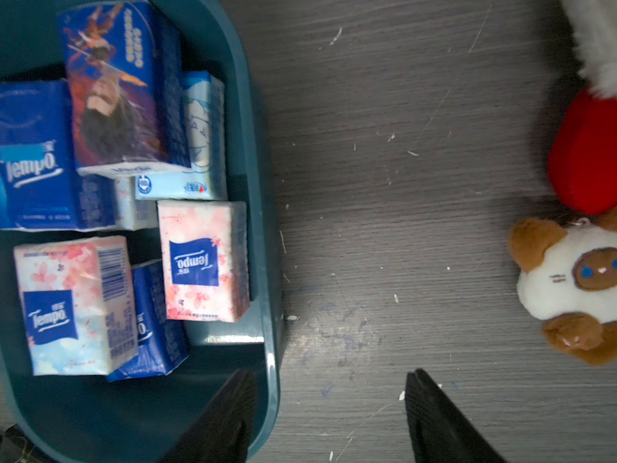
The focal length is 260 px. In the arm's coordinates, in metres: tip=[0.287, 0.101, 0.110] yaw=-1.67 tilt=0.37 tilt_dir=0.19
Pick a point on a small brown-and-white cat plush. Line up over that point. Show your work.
Small brown-and-white cat plush: pixel (593, 267)
Where the gripper would land: (352, 290)
Gap right in the image ≈ 0.139 m
Gap up in the image ≈ 0.028 m
Image right, in the arm's axes = (cos(yaw), sin(yaw)) = (cos(-1.67), sin(-1.67)) = (-0.099, -0.995)
Image up, in the arm's axes = (-sin(yaw), cos(yaw)) = (0.995, -0.099)
Move = gap right · image right + gap up · image up = 0.139 · (-0.099, -0.995) + 0.028 · (0.995, -0.099) = (0.014, -0.141) m
New position = tip + move = (0.287, 0.101) + (0.014, -0.141) = (0.301, -0.040) m
Distance to move = √(0.014² + (-0.141)²) = 0.142 m
Lined up before moving (within 0.02 m)? 0.142 ≥ 0.02, so no
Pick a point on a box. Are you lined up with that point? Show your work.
Box: pixel (120, 41)
Where the gripper would land: (352, 290)
Gap right in the image ≈ -0.112 m
Gap up in the image ≈ 0.134 m
Image right, in the arm's axes = (cos(yaw), sin(yaw)) = (cos(-1.67), sin(-1.67)) = (-0.099, -0.995)
Image up, in the arm's axes = (-sin(yaw), cos(yaw)) = (0.995, -0.099)
Move = gap right · image right + gap up · image up = -0.112 · (-0.099, -0.995) + 0.134 · (0.995, -0.099) = (0.144, 0.098) m
New position = tip + move = (0.287, 0.101) + (0.144, 0.098) = (0.431, 0.199) m
Distance to move = √(0.144² + 0.098²) = 0.174 m
Lined up (within 0.02 m)? 0.174 ≥ 0.02, so no
